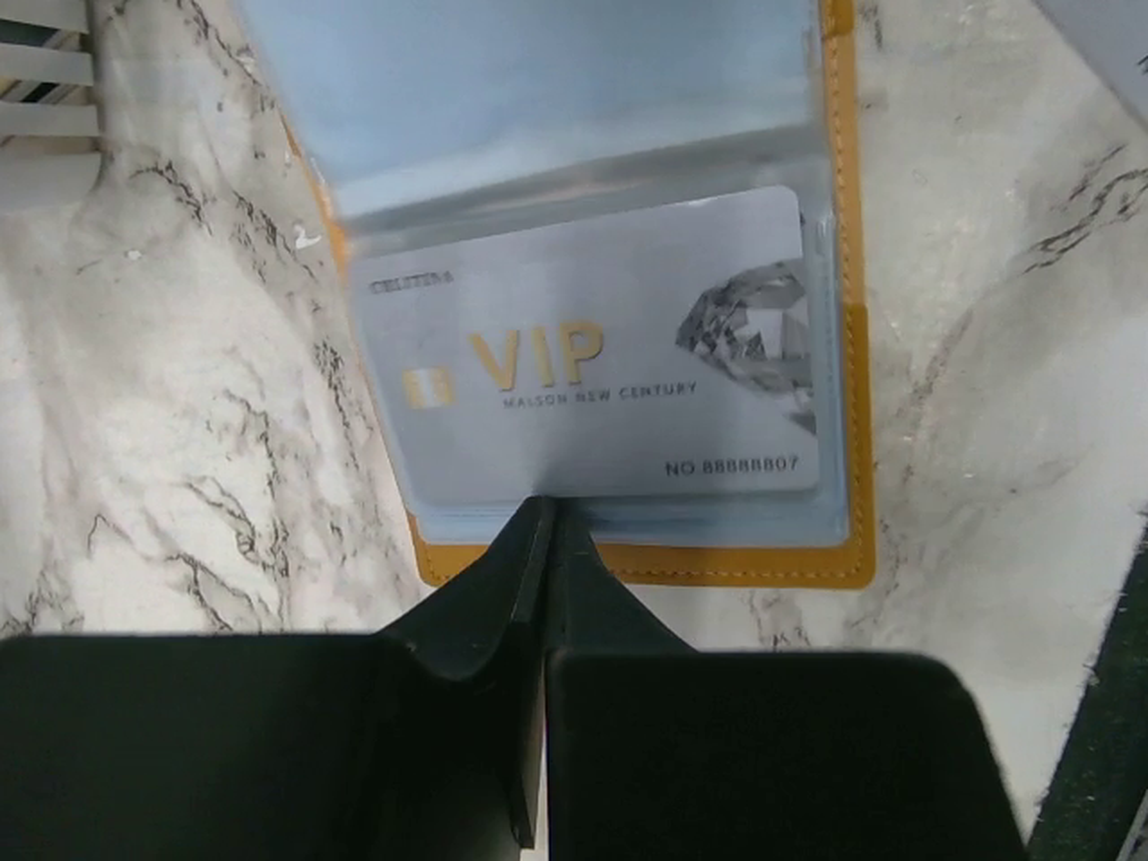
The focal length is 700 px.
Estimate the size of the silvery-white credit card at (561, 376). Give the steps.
True span ≈ 8.6 cm
Edge pixels: (381, 408), (809, 334)
Span in pixels = √((809 − 381)² + (408 − 334)²) = 434 px
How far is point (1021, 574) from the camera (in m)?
0.142
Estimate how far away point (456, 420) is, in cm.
14.1
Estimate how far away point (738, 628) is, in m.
0.162
